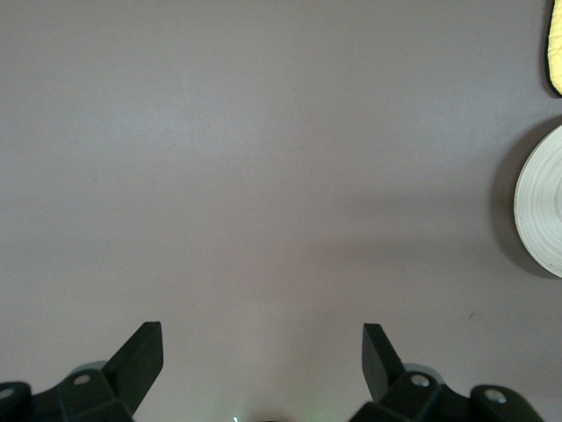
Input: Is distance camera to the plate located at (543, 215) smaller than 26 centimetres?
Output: No.
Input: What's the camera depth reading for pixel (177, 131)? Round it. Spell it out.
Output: Sixty centimetres.
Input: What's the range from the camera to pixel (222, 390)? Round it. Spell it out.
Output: Sixty-nine centimetres.
